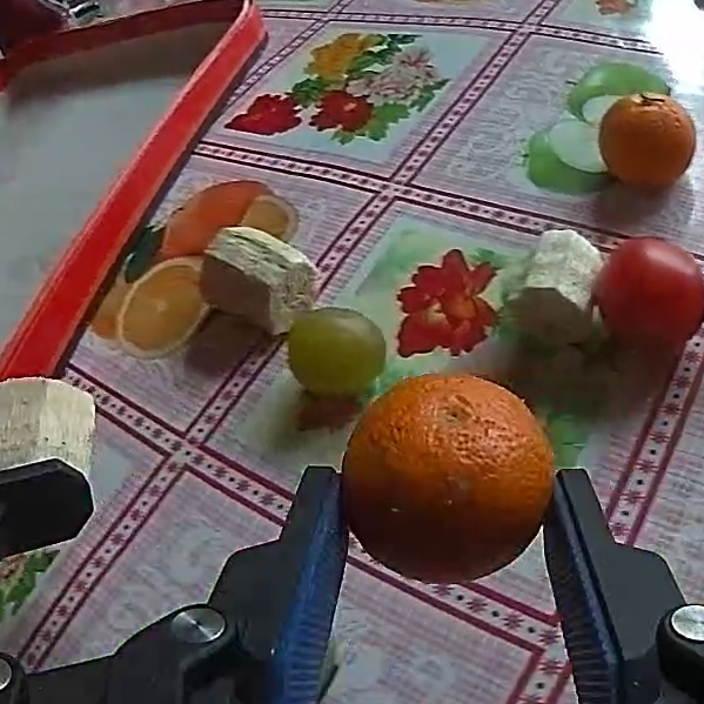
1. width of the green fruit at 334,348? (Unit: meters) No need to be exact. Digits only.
0.03
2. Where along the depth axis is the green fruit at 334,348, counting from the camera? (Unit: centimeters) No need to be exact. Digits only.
20
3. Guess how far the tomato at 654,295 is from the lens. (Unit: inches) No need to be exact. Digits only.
7
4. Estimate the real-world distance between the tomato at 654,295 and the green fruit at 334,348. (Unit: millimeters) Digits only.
88
